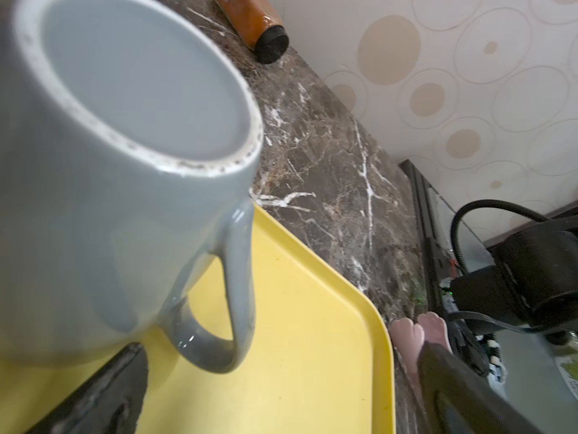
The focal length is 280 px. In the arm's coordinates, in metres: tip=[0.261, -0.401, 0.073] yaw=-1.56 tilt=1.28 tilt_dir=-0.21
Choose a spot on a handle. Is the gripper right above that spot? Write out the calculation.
Handle: at (198, 340)
Going straight down, the gripper lands at: (205, 392)
Gap right in the image ~ -0.017 m
Gap up in the image ~ 0.012 m
Image right, in the arm's axes = (cos(yaw), sin(yaw)) = (cos(-1.56), sin(-1.56)) = (0.011, -1.000)
Image up, in the arm's axes = (-sin(yaw), cos(yaw)) = (1.000, 0.011)
Move = gap right * image right + gap up * image up = -0.017 * (0.011, -1.000) + 0.012 * (1.000, 0.011) = (0.012, 0.017) m
Goal = tip + move = (0.261, -0.401) + (0.012, 0.017) = (0.273, -0.384) m
Length of the move = sqrt(0.012**2 + 0.017**2) = 0.021 m
Lined up (within 0.02 m)? 0.021 >= 0.02, so no
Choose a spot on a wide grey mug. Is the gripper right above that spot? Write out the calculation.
Wide grey mug: at (101, 137)
Going straight down, the gripper lands at: (205, 392)
Gap right in the image ~ -0.070 m
Gap up in the image ~ 0.014 m
Image right, in the arm's axes = (cos(yaw), sin(yaw)) = (cos(-1.56), sin(-1.56)) = (0.011, -1.000)
Image up, in the arm's axes = (-sin(yaw), cos(yaw)) = (1.000, 0.011)
Move = gap right * image right + gap up * image up = -0.070 * (0.011, -1.000) + 0.014 * (1.000, 0.011) = (0.013, 0.070) m
Goal = tip + move = (0.261, -0.401) + (0.013, 0.070) = (0.274, -0.331) m
Length of the move = sqrt(0.013**2 + 0.070**2) = 0.071 m
Lined up (within 0.02 m)? 0.071 >= 0.02, so no
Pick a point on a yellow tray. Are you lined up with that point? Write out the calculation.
Yellow tray: at (308, 392)
Going straight down, the gripper lands at: (205, 392)
Gap right in the image ~ 0.065 m
Gap up in the image ~ 0.006 m
Image right, in the arm's axes = (cos(yaw), sin(yaw)) = (cos(-1.56), sin(-1.56)) = (0.011, -1.000)
Image up, in the arm's axes = (-sin(yaw), cos(yaw)) = (1.000, 0.011)
Move = gap right * image right + gap up * image up = 0.065 * (0.011, -1.000) + 0.006 * (1.000, 0.011) = (0.007, -0.065) m
Goal = tip + move = (0.261, -0.401) + (0.007, -0.065) = (0.268, -0.466) m
Length of the move = sqrt(0.007**2 + (-0.065)**2) = 0.065 m
Lined up (within 0.02 m)? 0.065 >= 0.02, so no
